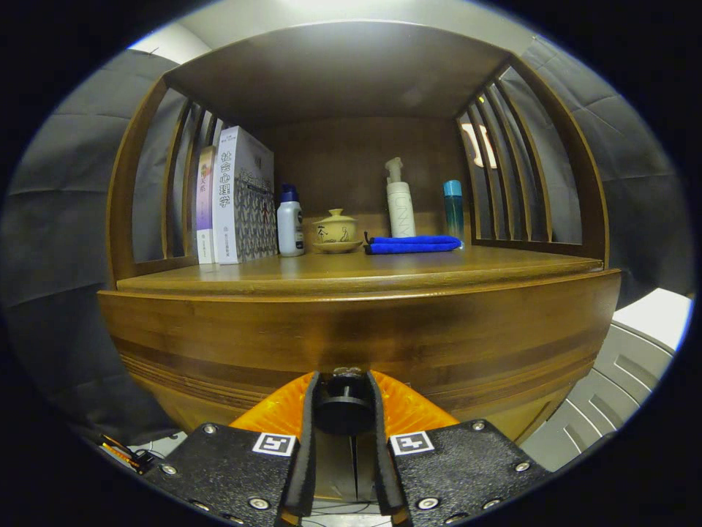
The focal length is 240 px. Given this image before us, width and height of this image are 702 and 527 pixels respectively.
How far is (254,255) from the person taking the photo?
35.8cm

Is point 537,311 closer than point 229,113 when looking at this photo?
Yes

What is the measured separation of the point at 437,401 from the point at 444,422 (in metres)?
0.08

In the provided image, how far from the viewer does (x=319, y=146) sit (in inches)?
18.71

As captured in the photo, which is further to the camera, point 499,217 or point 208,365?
point 499,217

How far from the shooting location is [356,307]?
146 millimetres

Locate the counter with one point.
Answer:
(379, 266)

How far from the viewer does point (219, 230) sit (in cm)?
30.6

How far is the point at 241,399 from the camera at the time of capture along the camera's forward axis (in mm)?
147

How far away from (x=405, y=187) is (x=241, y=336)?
38.0cm

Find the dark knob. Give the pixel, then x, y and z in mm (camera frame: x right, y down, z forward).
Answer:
[343,405], at (-3, 83, 103)

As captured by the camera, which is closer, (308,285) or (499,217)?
(308,285)

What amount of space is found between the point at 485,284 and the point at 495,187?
0.32m

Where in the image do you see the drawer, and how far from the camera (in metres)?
(349, 336), 0.146 metres

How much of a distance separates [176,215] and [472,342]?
41.3 centimetres

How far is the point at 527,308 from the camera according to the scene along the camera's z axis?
0.460 ft

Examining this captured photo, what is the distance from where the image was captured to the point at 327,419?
101mm

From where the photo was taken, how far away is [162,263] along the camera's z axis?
25.6cm

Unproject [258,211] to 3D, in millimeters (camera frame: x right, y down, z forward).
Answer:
(-157, -103, 382)

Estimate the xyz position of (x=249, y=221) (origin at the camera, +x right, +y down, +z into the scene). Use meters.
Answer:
(-0.159, -0.078, 0.350)
